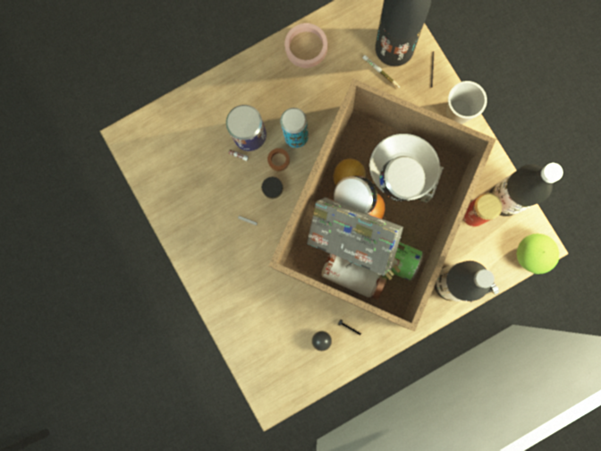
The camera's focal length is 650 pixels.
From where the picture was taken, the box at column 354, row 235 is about 1.25 meters away.
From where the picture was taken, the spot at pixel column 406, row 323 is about 1.21 meters away.
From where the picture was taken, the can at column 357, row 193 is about 1.28 meters away.
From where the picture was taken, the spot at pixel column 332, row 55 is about 1.45 meters away.
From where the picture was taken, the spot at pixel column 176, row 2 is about 2.38 meters away.
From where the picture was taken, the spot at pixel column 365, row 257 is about 1.25 meters away.
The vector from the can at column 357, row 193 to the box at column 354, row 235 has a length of 0.09 meters.
